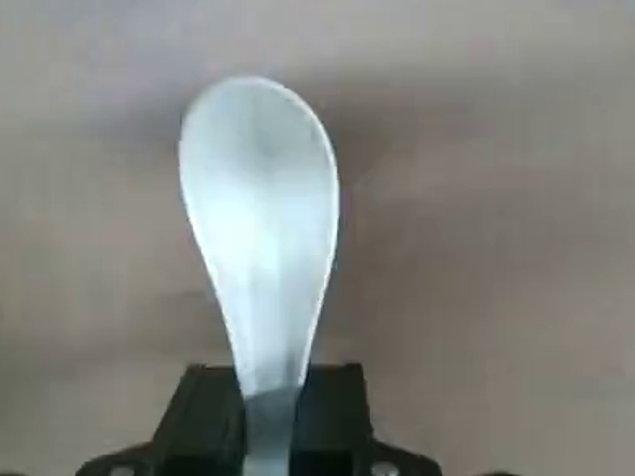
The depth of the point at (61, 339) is 0.258 meters.
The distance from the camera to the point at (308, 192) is 0.145 meters.
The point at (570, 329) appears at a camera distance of 0.261 meters.
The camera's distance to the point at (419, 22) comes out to 0.224 meters.
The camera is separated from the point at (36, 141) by 0.234 meters.
